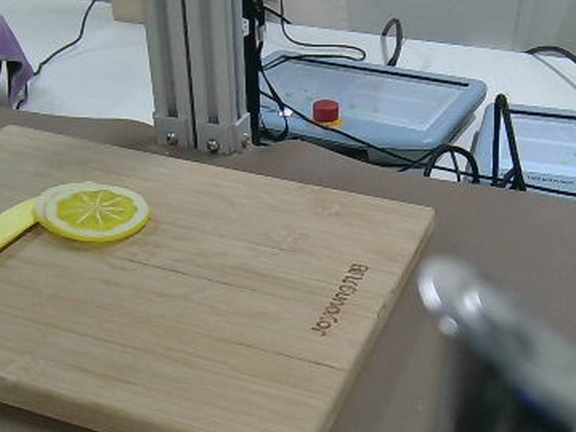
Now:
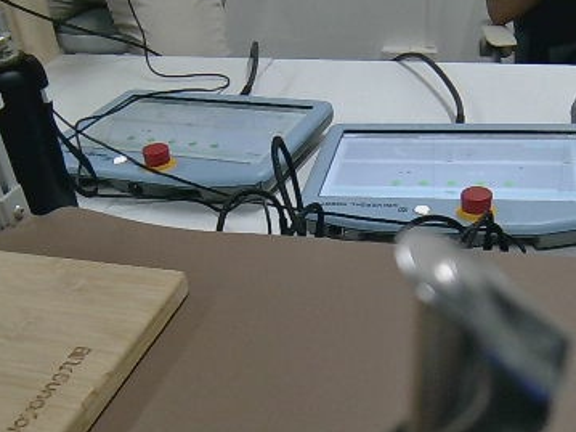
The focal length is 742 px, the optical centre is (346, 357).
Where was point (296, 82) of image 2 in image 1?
[433, 62]
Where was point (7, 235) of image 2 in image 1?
[235, 159]
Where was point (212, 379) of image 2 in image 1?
hidden
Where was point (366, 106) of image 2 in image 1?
[509, 92]
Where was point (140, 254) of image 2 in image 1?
[373, 191]
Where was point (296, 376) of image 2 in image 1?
[564, 315]
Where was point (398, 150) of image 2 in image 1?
[561, 133]
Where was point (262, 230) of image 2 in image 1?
hidden
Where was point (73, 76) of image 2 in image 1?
hidden
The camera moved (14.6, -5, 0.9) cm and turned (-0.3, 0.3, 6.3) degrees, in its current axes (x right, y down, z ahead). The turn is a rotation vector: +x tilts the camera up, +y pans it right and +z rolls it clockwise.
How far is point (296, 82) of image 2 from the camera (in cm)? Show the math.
Match in image 1: (433, 62)
Lens distortion: small
Corrected for the turn = (433, 62) rotated by (0.3, -0.3, -6.3) degrees = (396, 50)
Parallax in x = 396 - 296 = 100 px
Pixels from centre = 396 - 346 = 50 px
Depth = (focal length · move right - pixels from centre · move ahead) / parallax = (742 · 14.6 - 50 · 0.9) / 100 = (10833.2 - 45) / 100 = 10788.2 / 100 = 107.9 cm
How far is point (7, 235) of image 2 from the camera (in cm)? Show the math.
Match in image 1: (235, 159)
Lens distortion: small
Corrected for the turn = (235, 159) rotated by (0.3, -0.3, -6.3) degrees = (210, 168)
Parallax in x = 210 - 7 = 203 px
Pixels from centre = 210 - 346 = -136 px
Depth = (focal length · move right - pixels from centre · move ahead) / parallax = (742 · 14.6 - (-136) · 0.9) / 203 = (10833.2 - (-122.4)) / 203 = 10955.6 / 203 = 54.0 cm
